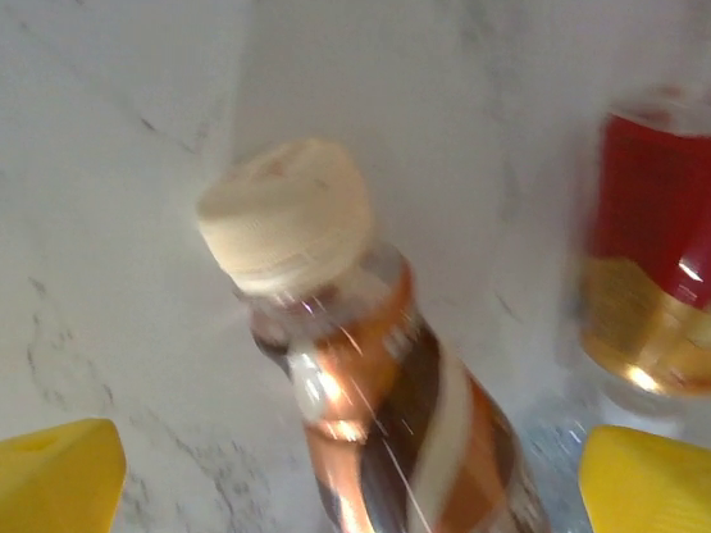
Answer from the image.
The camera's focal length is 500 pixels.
**Which way must the brown bottle at [411, 431] move to reach the red-labelled bottle at [660, 240], left or right?
[1] right
[2] left**
1

**With a forward move of 95 millimeters, do the fingertips end up beyond where they'd be level with the red-labelled bottle at [660, 240]?
[1] No
[2] Yes**
2

**To get to the red-labelled bottle at [660, 240], does the brown bottle at [411, 431] need to travel up or down in the frame?
[1] down
[2] up**
2

